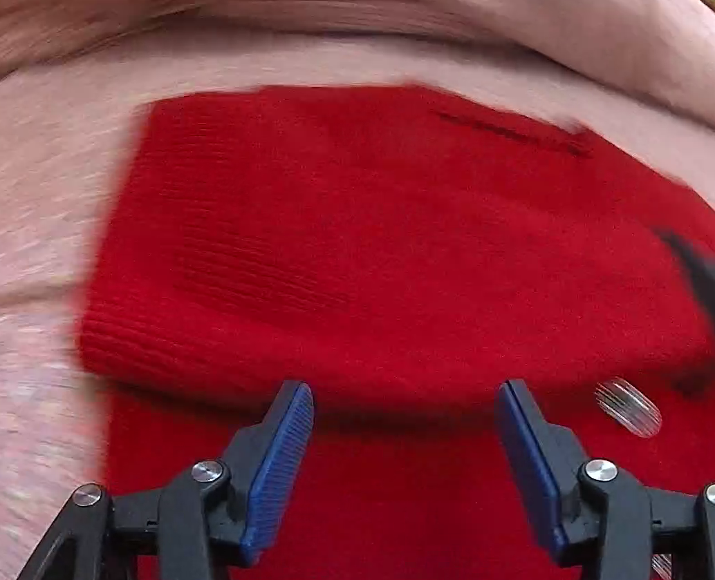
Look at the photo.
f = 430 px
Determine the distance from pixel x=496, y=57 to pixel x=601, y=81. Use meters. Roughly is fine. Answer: About 0.15 m.
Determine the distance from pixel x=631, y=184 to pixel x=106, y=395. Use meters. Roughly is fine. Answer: About 0.33 m.
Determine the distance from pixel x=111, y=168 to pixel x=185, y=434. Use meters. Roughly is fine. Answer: About 0.14 m.
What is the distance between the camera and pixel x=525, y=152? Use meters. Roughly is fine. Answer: About 0.24 m.
